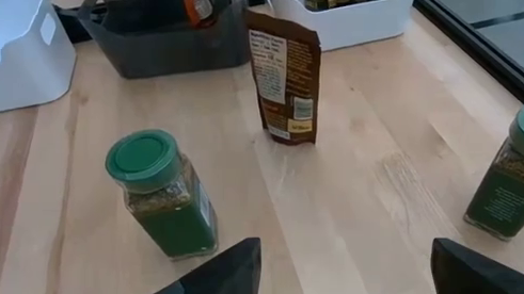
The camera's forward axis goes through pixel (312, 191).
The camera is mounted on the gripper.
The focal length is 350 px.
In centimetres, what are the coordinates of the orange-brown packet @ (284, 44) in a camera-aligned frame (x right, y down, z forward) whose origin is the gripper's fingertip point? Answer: (-3.5, -14.6, 18.8)
